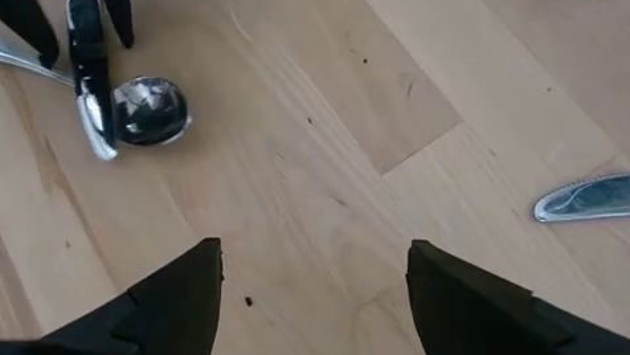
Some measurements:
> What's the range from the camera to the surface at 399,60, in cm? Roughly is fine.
22
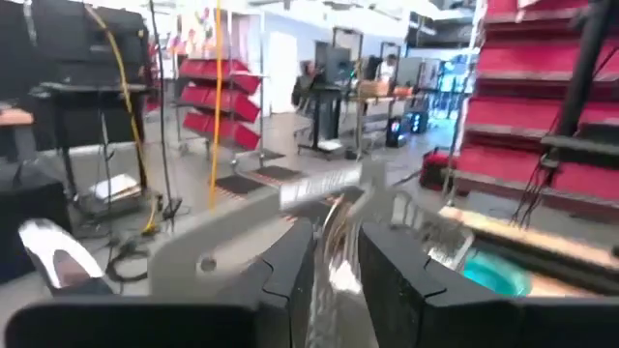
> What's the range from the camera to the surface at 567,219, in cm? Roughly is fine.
223
